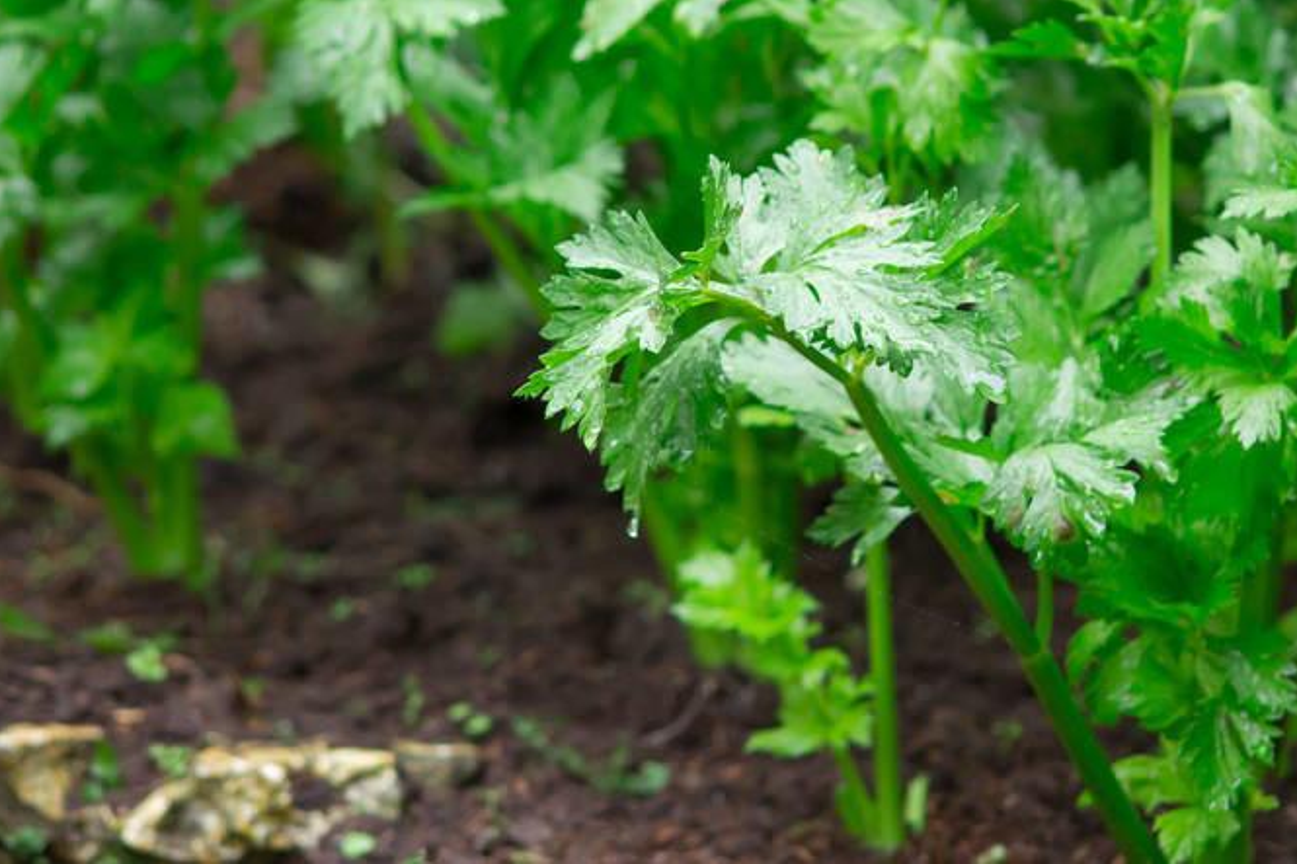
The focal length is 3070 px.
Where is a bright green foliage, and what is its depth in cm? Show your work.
Pixel: (777, 652)
Edges: (701, 552), (851, 747)
Span in pixels = sqrt((851 - 701)^2 + (747 - 552)^2) = 246 px
Physical span: about 8.8 cm
Distance = focal length * physical span / span in pixels = 3070 * 8.8 / 246 = 109.8 cm
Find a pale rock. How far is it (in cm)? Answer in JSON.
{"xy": [34, 769], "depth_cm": 115.1}
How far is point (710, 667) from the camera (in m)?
1.25
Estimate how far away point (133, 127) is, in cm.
123.4
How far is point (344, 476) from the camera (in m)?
1.44
